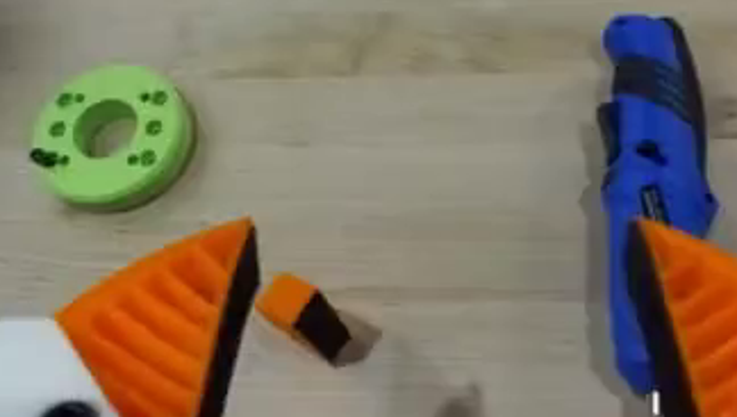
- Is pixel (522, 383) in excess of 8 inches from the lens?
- yes
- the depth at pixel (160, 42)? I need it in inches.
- 20.7 inches
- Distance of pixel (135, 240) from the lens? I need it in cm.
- 47.6 centimeters
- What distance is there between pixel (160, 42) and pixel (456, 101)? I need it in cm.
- 19.1 centimeters
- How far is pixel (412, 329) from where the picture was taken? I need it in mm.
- 430 millimeters
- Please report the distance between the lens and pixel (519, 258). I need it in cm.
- 43.5 centimeters
